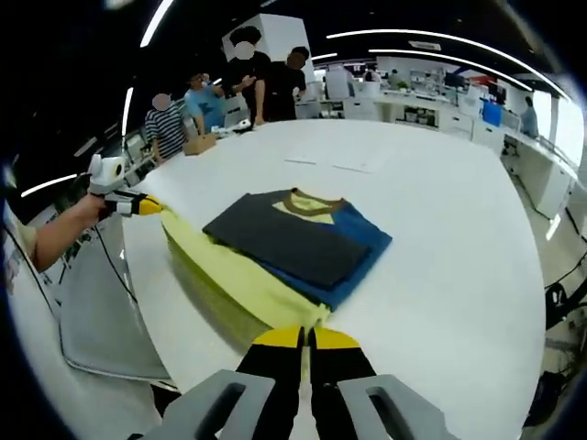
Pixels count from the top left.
Q: How far into the scene is the shirt at (298, 240), counting from the camera?
A: The photo places the shirt at (298, 240) at a depth of 31.1cm.
Q: Tell me the distance between the shirt at (298, 240) and the surface at (430, 103).
A: The Euclidean distance from the shirt at (298, 240) to the surface at (430, 103) measures 287.7cm.
Q: How much distance separates the camera from the surface at (245, 191)?
A: From where the picture was taken, the surface at (245, 191) is about 49.1cm away.
Q: 22cm: is the surface at (167, 212) farther than that from the camera?
A: Yes
